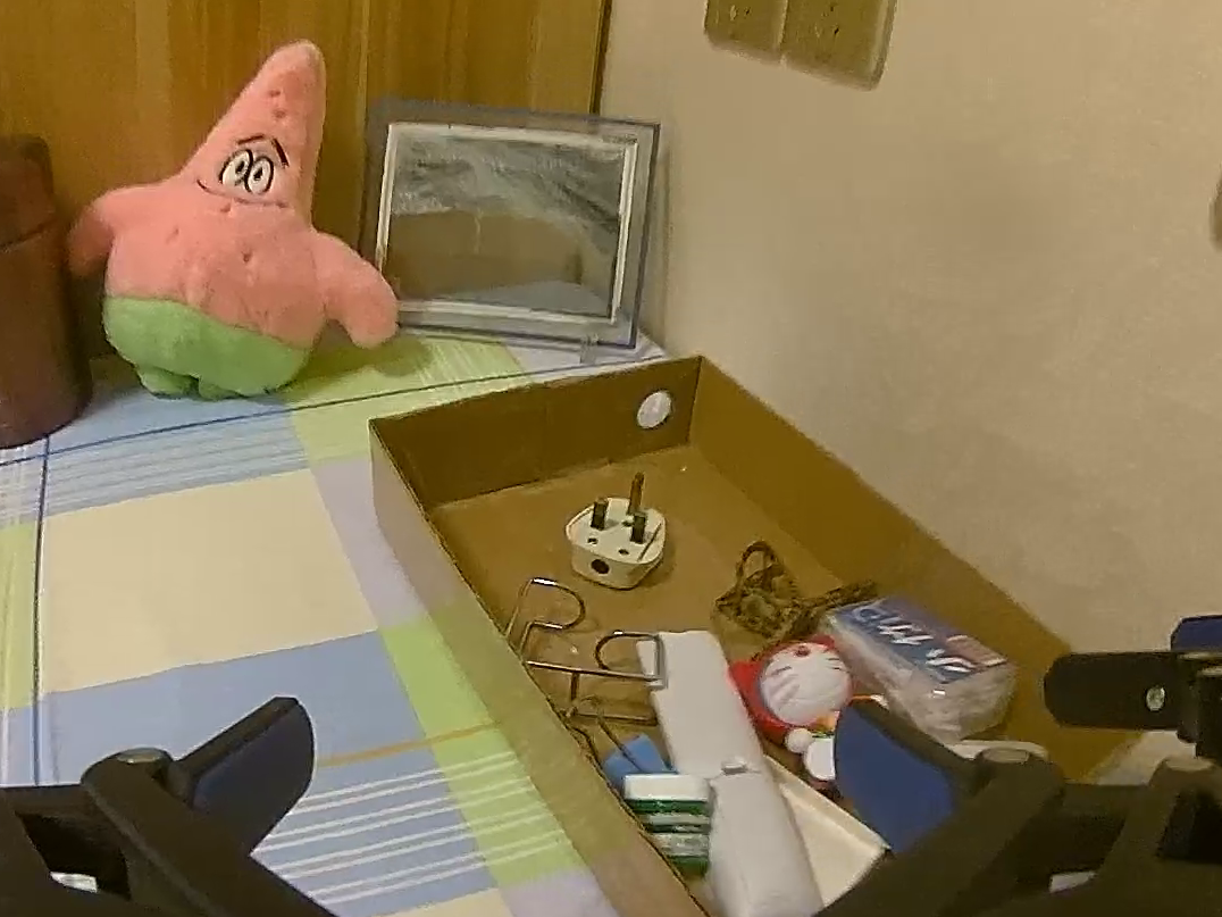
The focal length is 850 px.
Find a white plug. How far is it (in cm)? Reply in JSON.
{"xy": [617, 548], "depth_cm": 42.5}
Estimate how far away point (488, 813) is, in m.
0.320
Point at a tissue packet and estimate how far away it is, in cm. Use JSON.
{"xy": [923, 667], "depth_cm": 32.7}
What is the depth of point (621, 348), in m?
0.639
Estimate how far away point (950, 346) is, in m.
0.418
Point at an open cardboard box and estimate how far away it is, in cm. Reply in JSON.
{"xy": [532, 417], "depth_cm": 47.1}
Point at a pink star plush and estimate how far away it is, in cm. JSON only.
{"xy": [236, 235], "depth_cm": 48.3}
